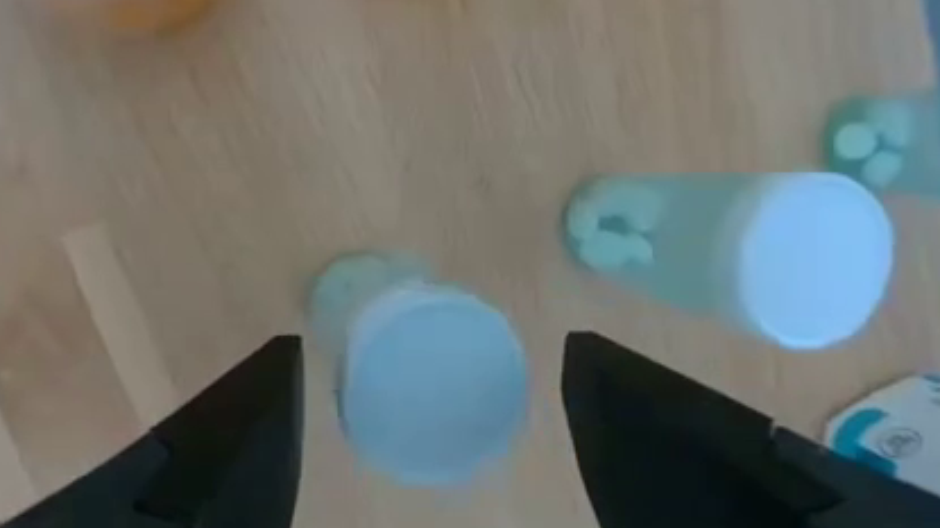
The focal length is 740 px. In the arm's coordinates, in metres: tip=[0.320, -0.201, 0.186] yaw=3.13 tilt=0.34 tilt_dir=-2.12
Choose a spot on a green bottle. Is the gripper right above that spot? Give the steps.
Green bottle: at (426, 379)
Where the gripper would land: (434, 378)
Error right in the picture ≈ -0.003 m
Error up in the picture ≈ 0.002 m
Picture right, in the arm's axes = (cos(yaw), sin(yaw)) = (cos(3.13), sin(3.13)) = (-1.000, 0.012)
Picture up, in the arm's axes = (-sin(yaw), cos(yaw)) = (-0.012, -1.000)
Move = error right * picture right + error up * picture up = -0.003 * (-1.000, 0.012) + 0.002 * (-0.012, -1.000) = (0.003, -0.002) m
Goal = tip + move = (0.320, -0.201) + (0.003, -0.002) = (0.323, -0.203) m
Length of the move = sqrt(0.003^2 + (-0.002)^2) = 0.004 m
Lined up (within 0.02 m)? 0.004 < 0.02, so yes
